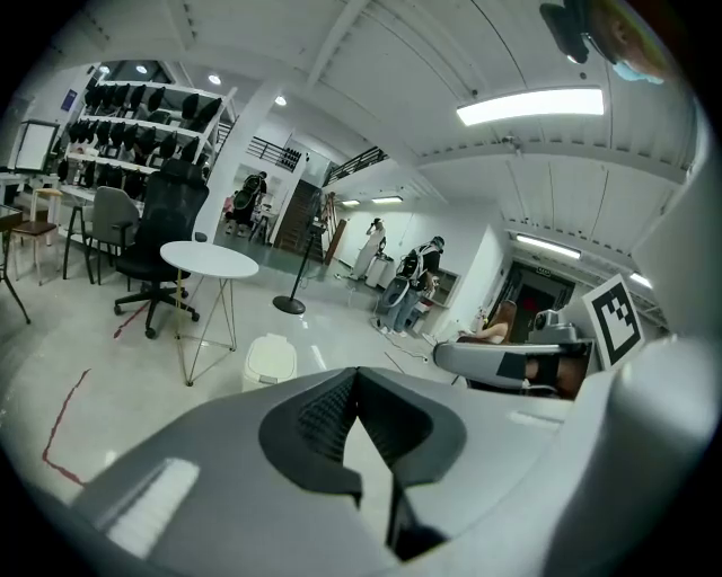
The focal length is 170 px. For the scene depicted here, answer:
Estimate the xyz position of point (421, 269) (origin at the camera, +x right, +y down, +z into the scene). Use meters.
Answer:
(0.831, -0.233, 2.153)

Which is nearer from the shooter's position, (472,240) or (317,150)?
(472,240)

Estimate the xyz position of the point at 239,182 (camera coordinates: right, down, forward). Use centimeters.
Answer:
(-447.0, -399.7, 503.1)

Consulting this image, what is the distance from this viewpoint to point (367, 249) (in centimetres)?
396.3

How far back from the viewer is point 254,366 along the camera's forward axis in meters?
0.543

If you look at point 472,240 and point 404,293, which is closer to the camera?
point 404,293

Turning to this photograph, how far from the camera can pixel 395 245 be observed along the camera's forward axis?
13.677 ft

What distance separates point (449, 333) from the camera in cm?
284.3

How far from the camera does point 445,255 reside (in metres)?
3.014

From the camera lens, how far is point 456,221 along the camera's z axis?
9.661 feet

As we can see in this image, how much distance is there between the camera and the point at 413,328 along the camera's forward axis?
288.2 centimetres

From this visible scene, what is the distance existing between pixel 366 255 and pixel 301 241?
2.324 m

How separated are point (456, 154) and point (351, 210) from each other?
5.187 metres

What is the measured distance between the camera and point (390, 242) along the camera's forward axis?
4308 mm

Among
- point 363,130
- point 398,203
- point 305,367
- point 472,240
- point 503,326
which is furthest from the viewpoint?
point 398,203

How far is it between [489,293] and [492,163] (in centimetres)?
294.9

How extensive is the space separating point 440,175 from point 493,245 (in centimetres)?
171.1

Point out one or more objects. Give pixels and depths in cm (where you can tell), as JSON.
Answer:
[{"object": "office chair", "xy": [159, 242]}, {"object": "round white table", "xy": [209, 260], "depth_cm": 60.2}]
